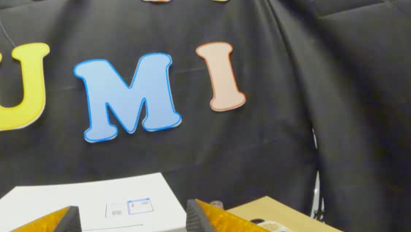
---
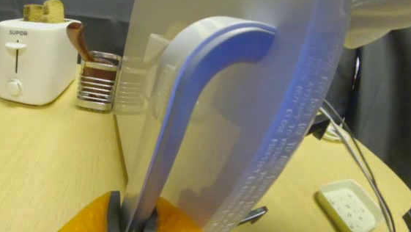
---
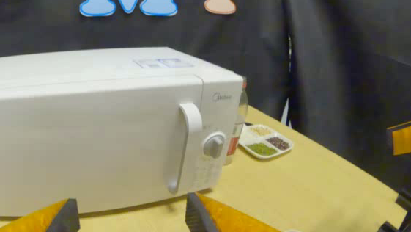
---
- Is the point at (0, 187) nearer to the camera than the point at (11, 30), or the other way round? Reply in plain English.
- The point at (0, 187) is nearer the lens.
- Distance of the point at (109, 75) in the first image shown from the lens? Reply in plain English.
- 77.6 cm from the camera.
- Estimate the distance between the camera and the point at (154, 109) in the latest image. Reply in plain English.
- It's 30.9 cm away.
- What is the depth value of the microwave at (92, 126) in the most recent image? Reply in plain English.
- About 27.2 cm.
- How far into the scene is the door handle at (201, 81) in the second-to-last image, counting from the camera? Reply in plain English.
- 8.0 cm from the camera.
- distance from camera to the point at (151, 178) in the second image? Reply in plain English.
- 9.1 cm from the camera.
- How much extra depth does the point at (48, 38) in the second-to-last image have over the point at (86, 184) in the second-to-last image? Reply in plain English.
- Approximately 6.3 cm.
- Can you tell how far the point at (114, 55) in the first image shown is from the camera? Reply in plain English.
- It's 79.1 cm away.
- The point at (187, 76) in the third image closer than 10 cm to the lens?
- no
